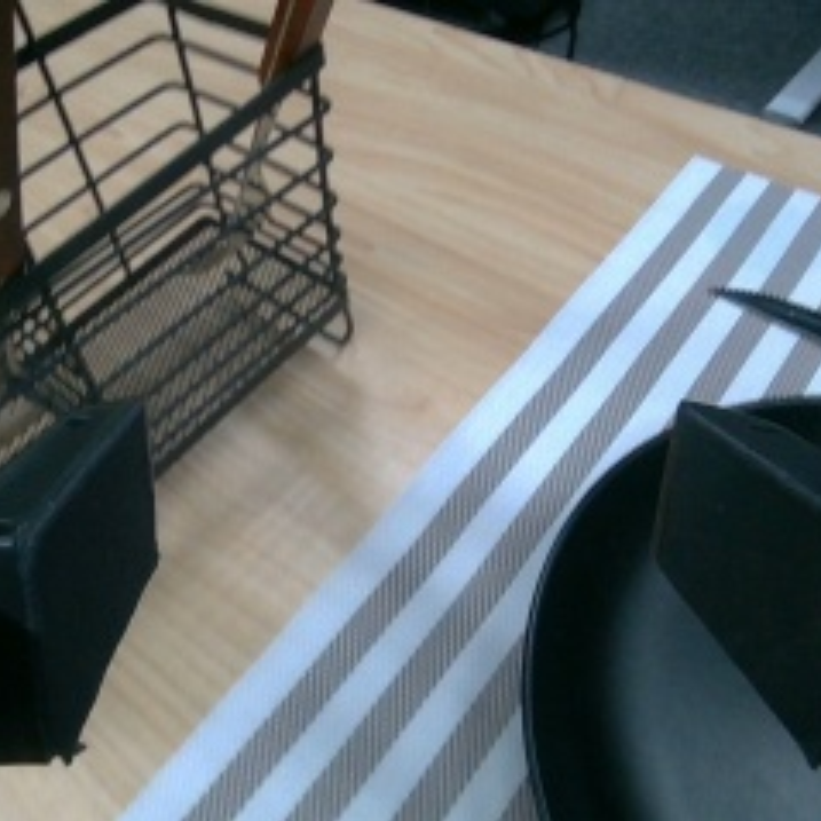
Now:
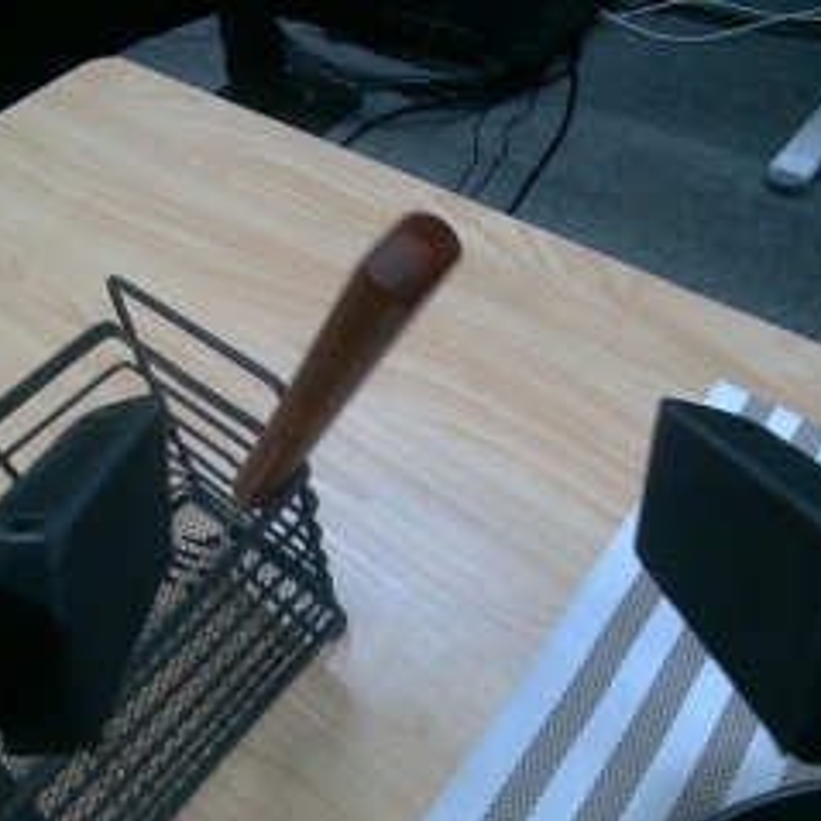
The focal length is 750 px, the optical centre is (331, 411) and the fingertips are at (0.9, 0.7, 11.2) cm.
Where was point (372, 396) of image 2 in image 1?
[375, 175]
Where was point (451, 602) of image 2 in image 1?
[448, 319]
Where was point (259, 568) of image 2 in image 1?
[257, 272]
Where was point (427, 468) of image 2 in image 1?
[425, 225]
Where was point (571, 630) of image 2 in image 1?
[557, 335]
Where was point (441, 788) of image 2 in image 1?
[435, 447]
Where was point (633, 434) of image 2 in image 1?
[614, 197]
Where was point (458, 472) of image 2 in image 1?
[454, 227]
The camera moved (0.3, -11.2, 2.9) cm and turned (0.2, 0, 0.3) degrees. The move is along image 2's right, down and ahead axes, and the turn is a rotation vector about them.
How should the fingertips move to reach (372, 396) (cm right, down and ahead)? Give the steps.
Same point in image 1: (375, 175)
Lens distortion: small
With the camera's turn undone = (375, 175) rotated by (-0.2, 0, -0.3) degrees = (374, 178)
Disparity in y = 178 - 396 = -218 px
Pixels from centre = 178 - 411 = -233 px
Depth = (focal length * move down - pixels from centre * move ahead) / disparity = (750 * (-11.2) - (-233) * 2.9) / (-218) = (-8400 - (-675.7)) / (-218) = -7724.3 / (-218) = 35.4 cm
Right of the camera = (x - centre x) * depth / focal length = (372 - 331) * 35.4 / 750 = 1.9 cm
Down from the camera = (y - centre y) * depth / focal length = (396 - 411) * 35.4 / 750 = -0.7 cm
From the fingertips = (right, down, depth) - fingertips = (1.9, -0.7, 35.4) - (0.9, 0.7, 11.2) = (1.0, -1.4, 24.2) cm
If I closed now, would that point be between the fingertips? no
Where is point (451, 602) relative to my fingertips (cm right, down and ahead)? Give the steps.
Same point in image 1: (448, 319)
Lens distortion: small
With the camera's turn undone = (448, 319) rotated by (-0.2, 0, -0.3) degrees = (447, 321)
Disparity in y = 321 - 602 = -281 px
Pixels from centre = 321 - 411 = -90 px
Depth = (focal length * move down - pixels from centre * move ahead) / disparity = (750 * (-11.2) - (-90) * 2.9) / (-281) = (-8400 - (-261)) / (-281) = -8139 / (-281) = 29.0 cm
Right of the camera = (x - centre x) * depth / focal length = (451 - 331) * 29.0 / 750 = 4.6 cm
Down from the camera = (y - centre y) * depth / focal length = (602 - 411) * 29.0 / 750 = 7.4 cm
From the fingertips = (right, down, depth) - fingertips = (4.6, 7.4, 29.0) - (0.9, 0.7, 11.2) = (3.7, 6.7, 17.8) cm
If I closed now, would that point be between the fingertips? no
